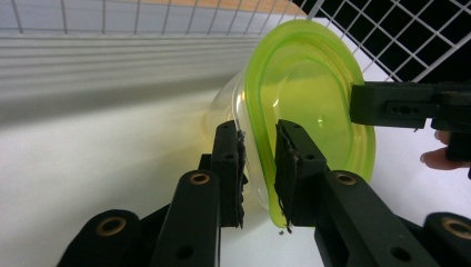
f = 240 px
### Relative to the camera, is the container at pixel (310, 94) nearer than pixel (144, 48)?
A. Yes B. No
A. Yes

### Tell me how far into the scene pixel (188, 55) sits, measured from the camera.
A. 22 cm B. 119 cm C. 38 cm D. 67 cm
A. 22 cm

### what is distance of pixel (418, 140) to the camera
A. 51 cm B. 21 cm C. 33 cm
C. 33 cm

